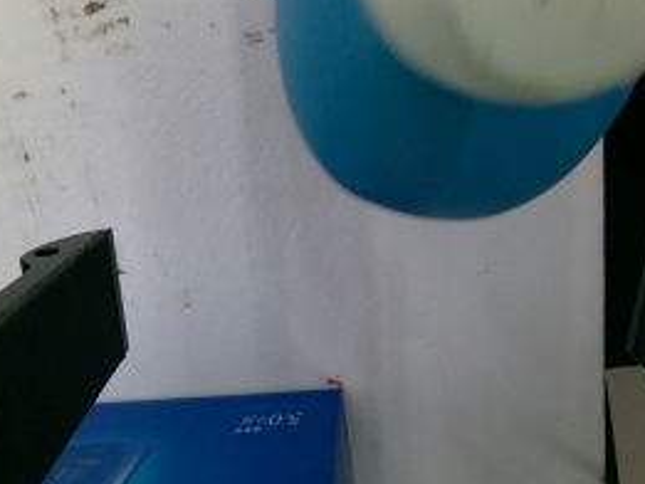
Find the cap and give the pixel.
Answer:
[532,8]

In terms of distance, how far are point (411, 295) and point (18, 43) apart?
238mm

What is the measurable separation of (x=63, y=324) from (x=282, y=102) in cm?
20.4

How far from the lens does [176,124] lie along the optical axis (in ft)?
0.894

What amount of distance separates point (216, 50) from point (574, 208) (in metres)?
0.194

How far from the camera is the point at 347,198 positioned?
0.275 meters

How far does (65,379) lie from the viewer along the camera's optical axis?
80 millimetres

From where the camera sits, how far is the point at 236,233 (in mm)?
284

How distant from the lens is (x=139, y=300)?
0.298 metres

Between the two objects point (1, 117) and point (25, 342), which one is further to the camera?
point (1, 117)

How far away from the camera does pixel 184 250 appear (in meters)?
0.289

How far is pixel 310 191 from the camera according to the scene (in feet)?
0.904

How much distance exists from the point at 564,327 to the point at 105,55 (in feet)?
0.901

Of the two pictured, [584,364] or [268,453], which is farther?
[584,364]

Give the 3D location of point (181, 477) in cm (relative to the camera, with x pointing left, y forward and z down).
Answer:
(6.2, 23.9, 10.5)

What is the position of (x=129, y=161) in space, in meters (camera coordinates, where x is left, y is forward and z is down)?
(0.100, 0.279, -0.042)

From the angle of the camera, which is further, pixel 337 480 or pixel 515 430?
pixel 515 430

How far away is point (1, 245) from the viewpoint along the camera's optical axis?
0.972 ft
